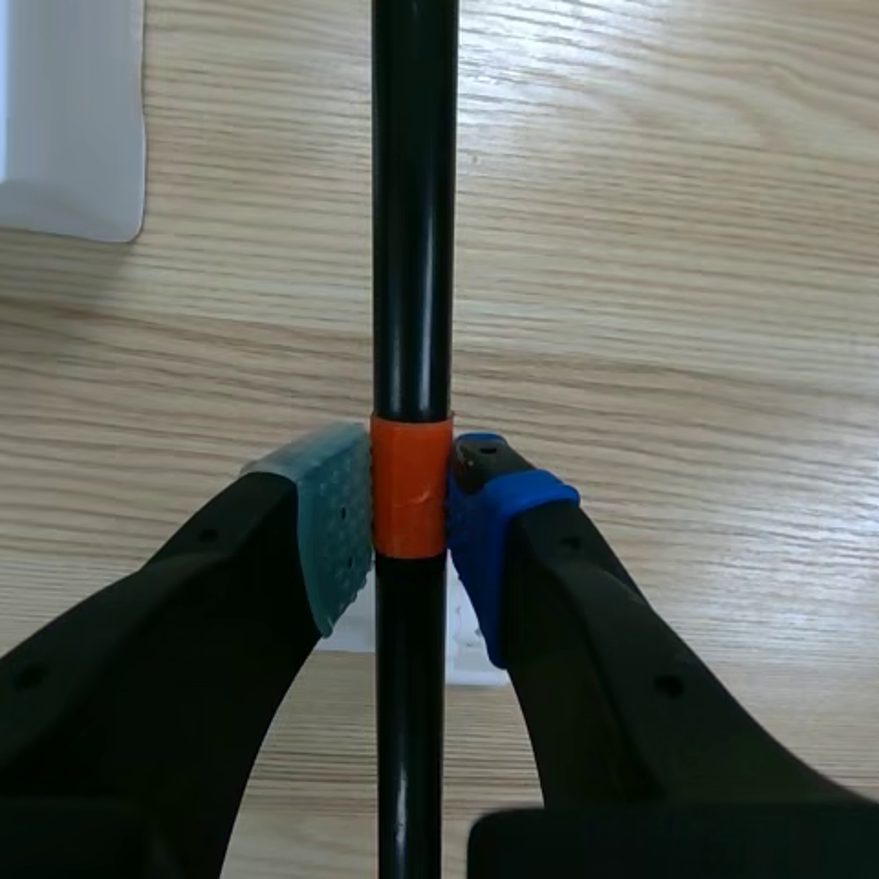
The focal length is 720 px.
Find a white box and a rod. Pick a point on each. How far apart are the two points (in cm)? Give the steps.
White box: pixel (10, 110), depth: about 14.4 cm
Rod: pixel (414, 220), depth: about 10.6 cm
Offset across the image: about 9.3 cm
Depth offset = 14.4 - 10.6 = 3.8 cm
Total distance = sqrt(offset across the image^2 + depth offset^2) = sqrt(9.3^2 + 3.8^2) = 10.0 cm
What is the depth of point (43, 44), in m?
0.154
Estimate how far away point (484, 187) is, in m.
0.233
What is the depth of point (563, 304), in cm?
24.1
